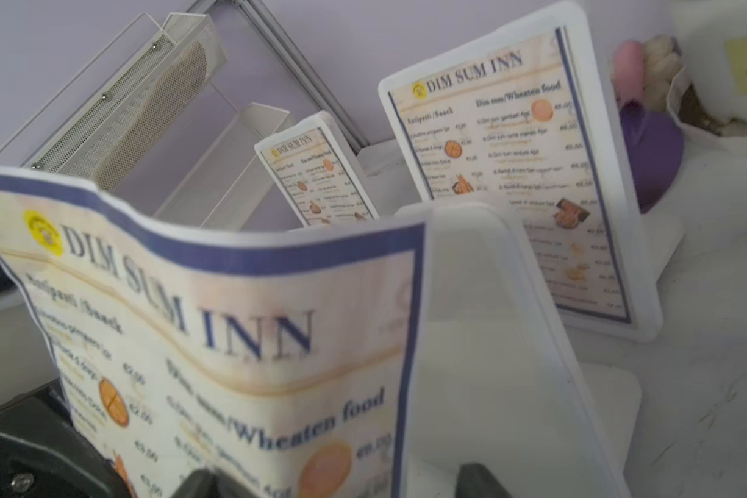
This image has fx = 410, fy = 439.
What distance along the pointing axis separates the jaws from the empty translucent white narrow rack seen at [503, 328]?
approximately 9.0 centimetres
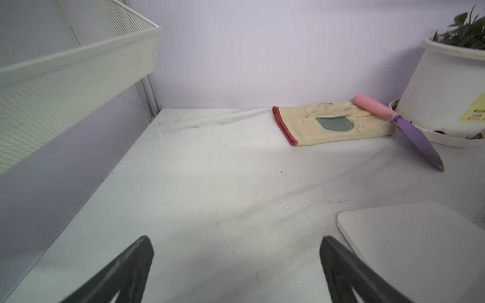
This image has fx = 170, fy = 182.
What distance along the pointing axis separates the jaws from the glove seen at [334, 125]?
approximately 28.5 centimetres
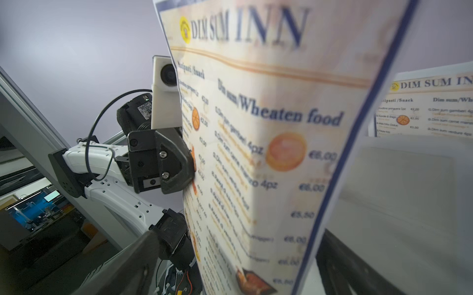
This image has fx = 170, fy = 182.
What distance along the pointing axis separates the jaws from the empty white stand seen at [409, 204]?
approximately 4.7 centimetres
